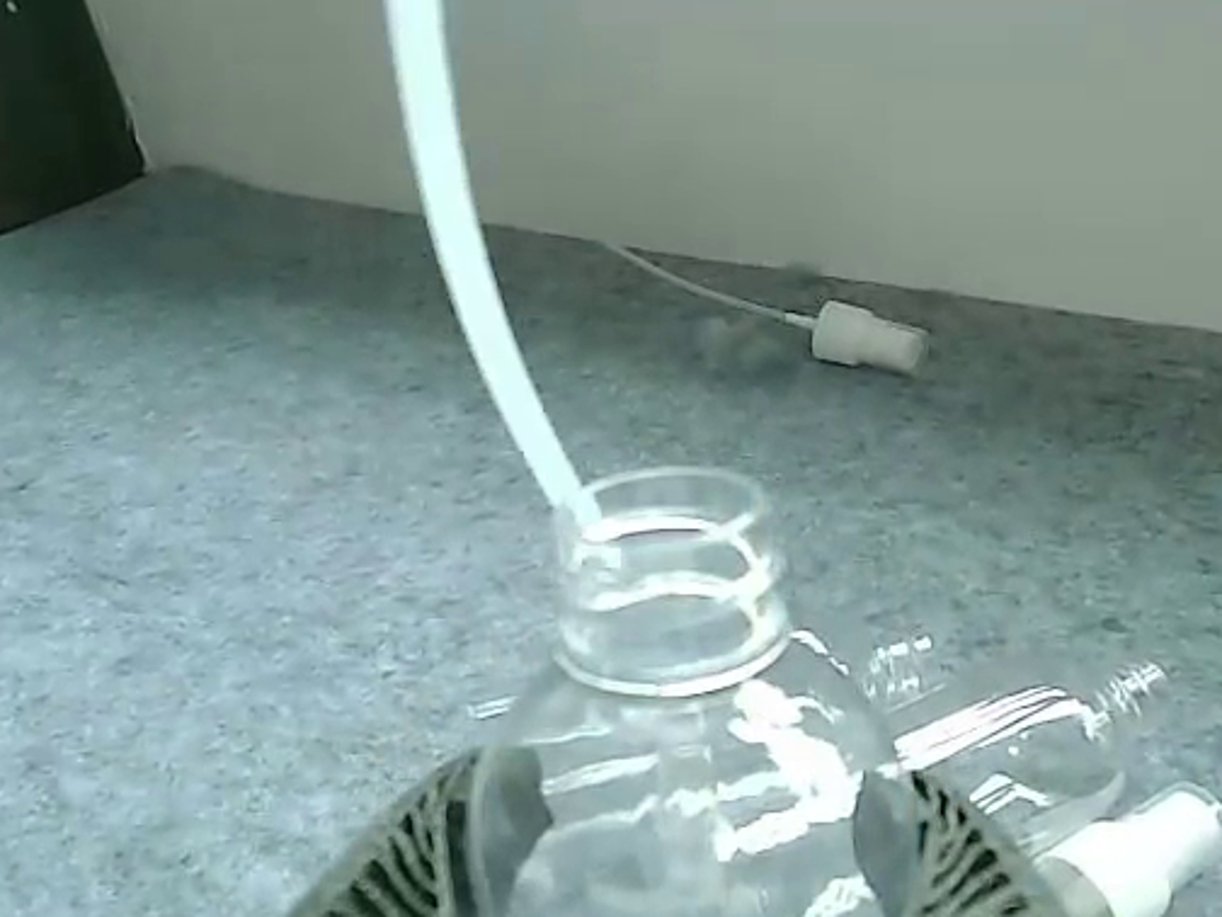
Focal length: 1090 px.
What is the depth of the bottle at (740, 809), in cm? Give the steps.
Physical span ≈ 4.4 cm
Edges: (469, 809), (915, 809)
Apparent span = 915 - 469 = 446 px
Distance from the camera = focal length * physical span / apparent span = 1090 * 4.4 / 446 = 10.8 cm
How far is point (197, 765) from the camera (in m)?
0.284
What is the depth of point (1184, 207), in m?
0.408
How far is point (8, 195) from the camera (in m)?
0.634
